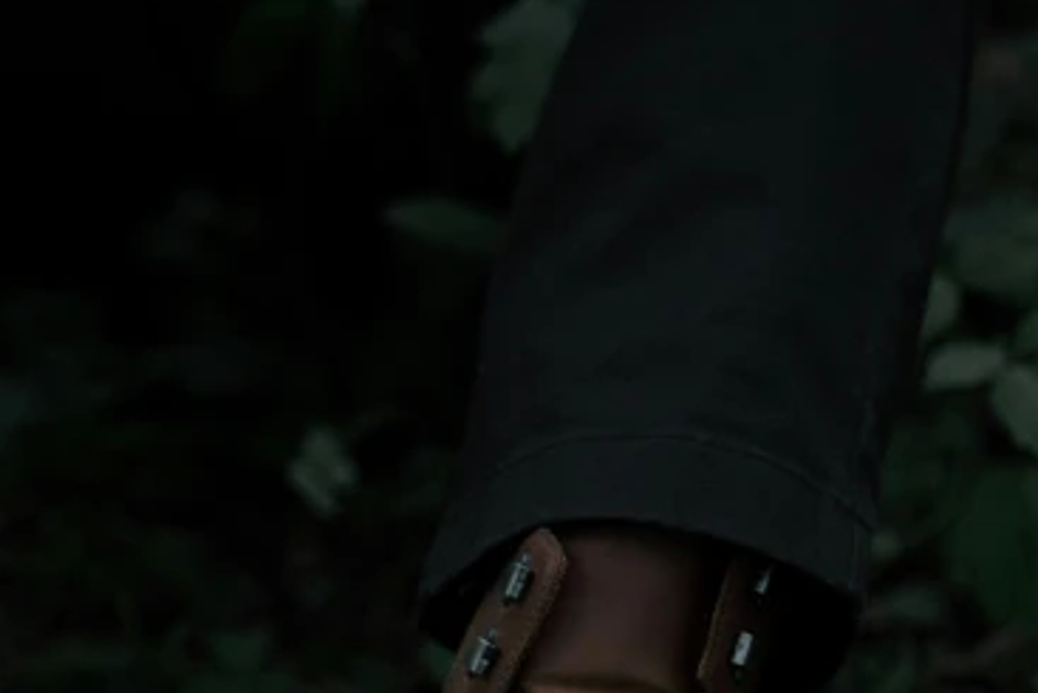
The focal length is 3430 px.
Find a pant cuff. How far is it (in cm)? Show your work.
Pixel: (668, 504)
Edges: (453, 499), (866, 567)
Size in pixels = √((866 - 453)² + (567 - 499)²) = 419 px
True size ≈ 12.2 cm
Distance from the camera = focal length × true size / size in pixels = 3430 × 12.2 / 419 = 99.9 cm
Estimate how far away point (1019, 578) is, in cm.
123.9
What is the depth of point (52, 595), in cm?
134.8
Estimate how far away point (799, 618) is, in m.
1.029
